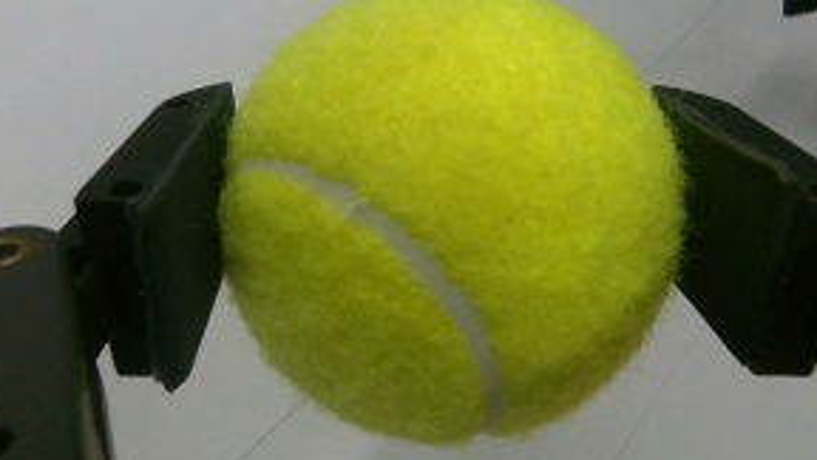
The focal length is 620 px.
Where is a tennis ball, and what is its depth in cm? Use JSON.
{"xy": [452, 200], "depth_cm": 7.5}
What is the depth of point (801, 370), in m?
0.09
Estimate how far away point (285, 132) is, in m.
0.09
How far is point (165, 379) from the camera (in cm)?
8.4
